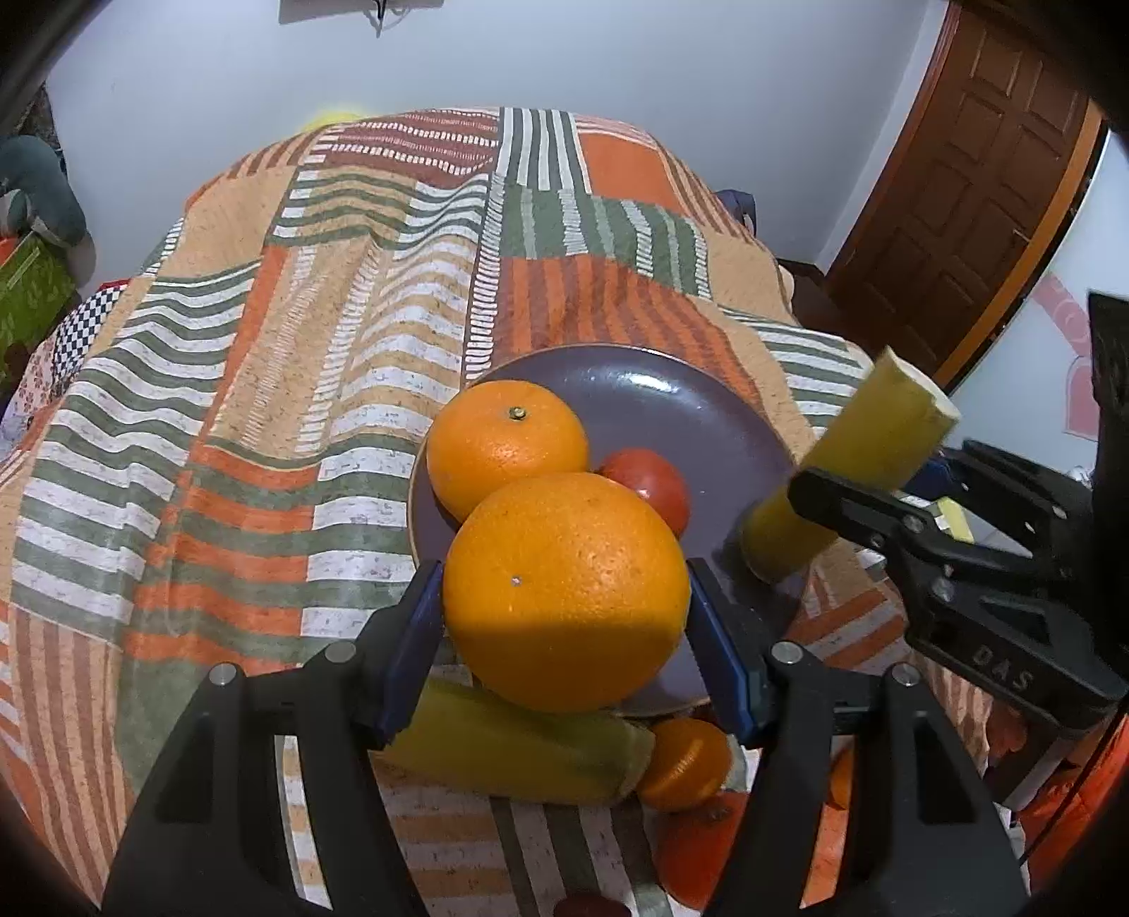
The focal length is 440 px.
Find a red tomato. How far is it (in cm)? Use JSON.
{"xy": [641, 469], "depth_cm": 16.9}
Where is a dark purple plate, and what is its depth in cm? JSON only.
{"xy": [633, 396], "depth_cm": 23.7}
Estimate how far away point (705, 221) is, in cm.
43.1
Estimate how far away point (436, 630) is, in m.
0.095
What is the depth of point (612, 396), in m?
0.235
